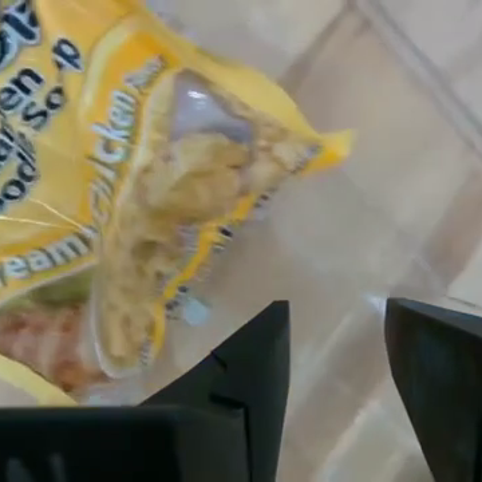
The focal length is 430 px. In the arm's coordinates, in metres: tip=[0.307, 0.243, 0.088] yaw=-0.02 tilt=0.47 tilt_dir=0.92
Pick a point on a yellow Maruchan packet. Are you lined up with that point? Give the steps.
Yellow Maruchan packet: at (79, 201)
Spot straight below the gripper: (336, 320)
Error right in the picture ≈ -0.065 m
Error up in the picture ≈ 0.032 m
Picture right, in the arm's axes = (cos(yaw), sin(yaw)) = (cos(-0.02), sin(-0.02)) = (1.000, -0.020)
Picture up, in the arm's axes = (-sin(yaw), cos(yaw)) = (0.020, 1.000)
Move = error right × picture right + error up × picture up = -0.065 × (1.000, -0.020) + 0.032 × (0.020, 1.000) = (-0.064, 0.033) m
Goal = tip + move = (0.307, 0.243) + (-0.064, 0.033) = (0.243, 0.276) m
Distance to move = √((-0.064)² + 0.033²) = 0.072 m
Lined up (within 0.02 m)? 0.072 ≥ 0.02, so no
